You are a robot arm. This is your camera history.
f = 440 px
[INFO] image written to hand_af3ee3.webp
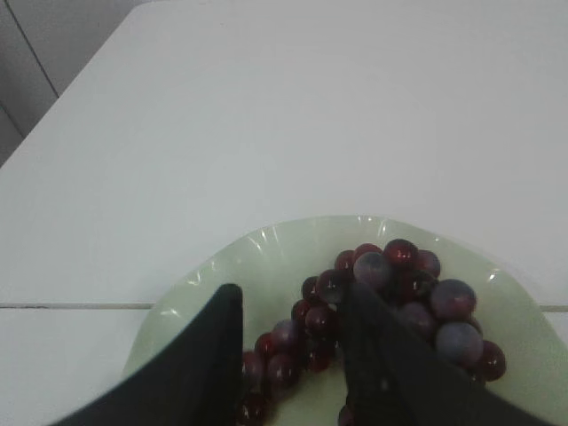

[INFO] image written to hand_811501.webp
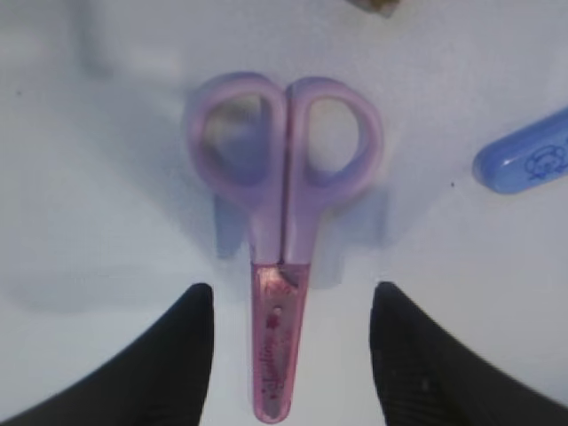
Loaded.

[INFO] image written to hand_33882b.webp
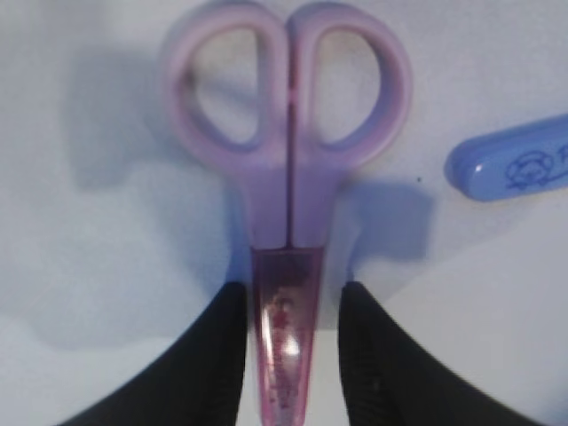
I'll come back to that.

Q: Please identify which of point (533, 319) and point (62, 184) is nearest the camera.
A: point (62, 184)
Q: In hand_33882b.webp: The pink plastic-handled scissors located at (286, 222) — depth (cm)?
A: around 10.5 cm
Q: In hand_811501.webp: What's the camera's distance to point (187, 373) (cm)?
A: around 9.4 cm
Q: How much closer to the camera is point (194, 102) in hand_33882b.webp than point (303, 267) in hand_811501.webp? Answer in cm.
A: 3.8 cm
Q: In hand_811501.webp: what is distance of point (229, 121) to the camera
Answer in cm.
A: around 12.0 cm
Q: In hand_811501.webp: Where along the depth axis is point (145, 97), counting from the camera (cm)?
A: around 11.7 cm
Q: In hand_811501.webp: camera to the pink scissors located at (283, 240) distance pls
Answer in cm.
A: around 13.3 cm
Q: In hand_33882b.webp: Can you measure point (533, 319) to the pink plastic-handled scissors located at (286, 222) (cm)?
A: around 9.2 cm
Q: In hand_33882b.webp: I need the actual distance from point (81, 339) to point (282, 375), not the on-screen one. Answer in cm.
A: around 5.8 cm
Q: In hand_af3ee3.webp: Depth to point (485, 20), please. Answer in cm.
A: around 55.4 cm
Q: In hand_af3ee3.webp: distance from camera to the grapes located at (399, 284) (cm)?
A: around 21.7 cm
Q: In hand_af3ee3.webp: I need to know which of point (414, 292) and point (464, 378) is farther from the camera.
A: point (414, 292)
